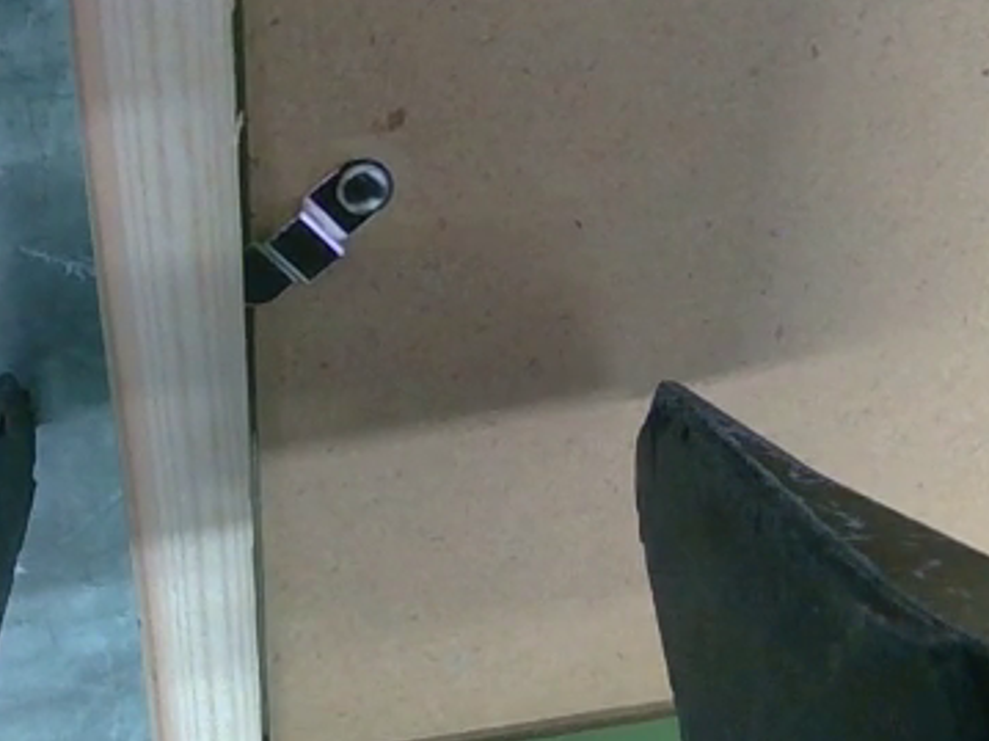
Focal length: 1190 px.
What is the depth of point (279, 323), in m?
0.146
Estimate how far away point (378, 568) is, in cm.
17.0
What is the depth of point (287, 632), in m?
0.174
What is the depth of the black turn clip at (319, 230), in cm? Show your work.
Physical size ≈ 2.3 cm
Edge pixels: (246, 301), (385, 168)
Size in pixels = sqrt((385 - 246)^2 + (301 - 168)^2) = 192 px
Depth = focal length * physical size / size in pixels = 1190 * 2.3 / 192 = 14.3 cm
